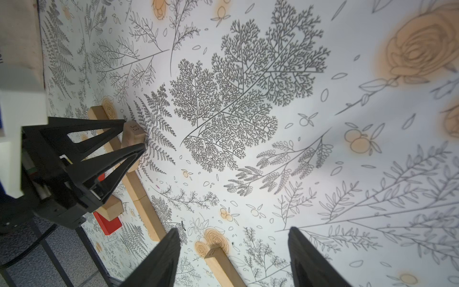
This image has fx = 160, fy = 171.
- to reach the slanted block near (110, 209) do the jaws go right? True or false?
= false
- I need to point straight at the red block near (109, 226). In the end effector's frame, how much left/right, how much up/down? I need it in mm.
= left: 279, down: 228
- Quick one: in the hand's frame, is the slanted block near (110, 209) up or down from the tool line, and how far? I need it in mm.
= down: 165
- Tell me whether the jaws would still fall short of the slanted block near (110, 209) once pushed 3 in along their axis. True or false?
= true
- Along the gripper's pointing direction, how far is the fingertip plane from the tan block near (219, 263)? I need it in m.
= 0.055
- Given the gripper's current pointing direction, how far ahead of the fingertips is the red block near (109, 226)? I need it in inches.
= 7.2
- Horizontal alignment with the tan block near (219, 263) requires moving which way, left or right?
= left
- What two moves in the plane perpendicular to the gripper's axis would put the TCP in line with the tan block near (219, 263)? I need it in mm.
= left: 17, down: 126
